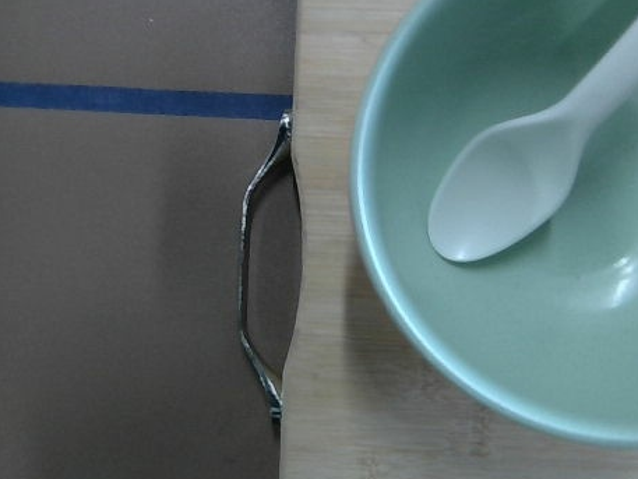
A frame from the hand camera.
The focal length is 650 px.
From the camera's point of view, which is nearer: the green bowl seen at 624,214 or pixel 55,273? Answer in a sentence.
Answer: It's the green bowl seen at 624,214.
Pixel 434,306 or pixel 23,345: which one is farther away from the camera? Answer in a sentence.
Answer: Pixel 23,345 is the farther one.
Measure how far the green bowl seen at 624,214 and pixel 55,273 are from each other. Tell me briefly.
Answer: Estimated: 210 mm.
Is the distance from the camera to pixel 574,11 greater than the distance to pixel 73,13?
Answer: no
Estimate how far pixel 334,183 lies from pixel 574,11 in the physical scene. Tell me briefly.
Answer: About 96 mm, straight-line.
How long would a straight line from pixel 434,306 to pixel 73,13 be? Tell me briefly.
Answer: About 184 mm.
